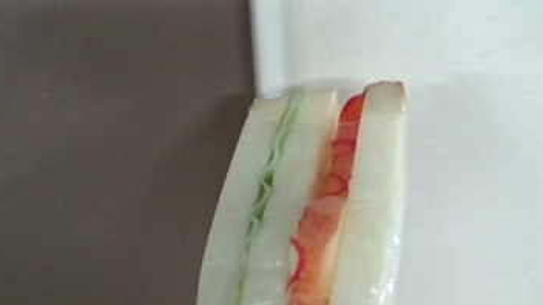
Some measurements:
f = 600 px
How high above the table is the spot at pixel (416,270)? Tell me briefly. It's 0.0 centimeters up.
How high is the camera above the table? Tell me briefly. It's 22.5 centimeters up.
